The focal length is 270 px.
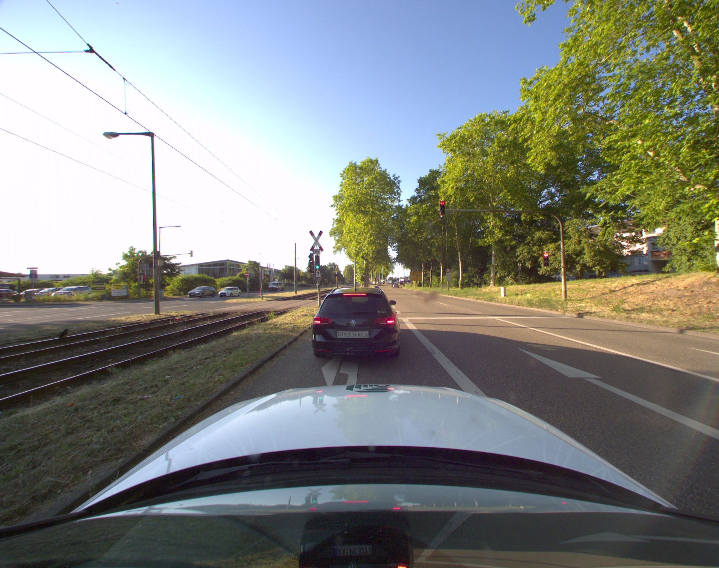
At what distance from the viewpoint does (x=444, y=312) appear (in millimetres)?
13626

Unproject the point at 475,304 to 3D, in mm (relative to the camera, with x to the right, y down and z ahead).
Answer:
(7859, 1526, 19004)

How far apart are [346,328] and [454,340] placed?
3504mm

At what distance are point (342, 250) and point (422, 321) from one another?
184 feet

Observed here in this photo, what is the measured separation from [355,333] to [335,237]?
58.3 m

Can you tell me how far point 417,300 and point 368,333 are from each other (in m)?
19.0

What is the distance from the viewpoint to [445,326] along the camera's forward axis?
31.0 feet

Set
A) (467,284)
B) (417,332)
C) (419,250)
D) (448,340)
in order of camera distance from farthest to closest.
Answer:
(419,250), (467,284), (417,332), (448,340)

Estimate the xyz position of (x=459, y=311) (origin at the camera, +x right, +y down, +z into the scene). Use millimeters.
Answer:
(5057, 1506, 14304)

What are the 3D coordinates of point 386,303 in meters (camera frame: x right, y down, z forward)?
(0.42, 0.40, 5.09)

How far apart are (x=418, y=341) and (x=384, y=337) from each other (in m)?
2.41

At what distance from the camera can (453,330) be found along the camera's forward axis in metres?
8.69

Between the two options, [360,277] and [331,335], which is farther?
[360,277]

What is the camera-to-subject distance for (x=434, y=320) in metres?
10.8

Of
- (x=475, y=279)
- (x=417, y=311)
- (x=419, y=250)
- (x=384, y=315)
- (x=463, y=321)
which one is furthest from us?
(x=419, y=250)

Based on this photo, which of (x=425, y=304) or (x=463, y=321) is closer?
(x=463, y=321)

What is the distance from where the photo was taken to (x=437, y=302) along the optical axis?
2116 centimetres

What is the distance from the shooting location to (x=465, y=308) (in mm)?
15851

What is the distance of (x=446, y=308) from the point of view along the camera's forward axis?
16.2m

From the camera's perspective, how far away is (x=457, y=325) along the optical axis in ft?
31.1

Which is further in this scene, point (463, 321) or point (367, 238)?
point (367, 238)

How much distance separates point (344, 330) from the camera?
493cm

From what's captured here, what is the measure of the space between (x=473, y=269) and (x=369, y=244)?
84.0 ft
